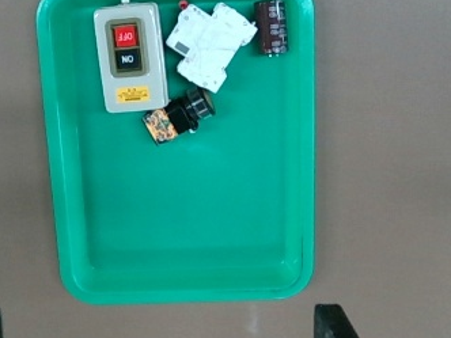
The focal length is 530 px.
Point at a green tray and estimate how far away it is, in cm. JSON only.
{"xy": [200, 216], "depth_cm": 56.3}
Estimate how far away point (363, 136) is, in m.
0.546
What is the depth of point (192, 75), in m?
0.498
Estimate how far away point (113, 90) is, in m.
0.486
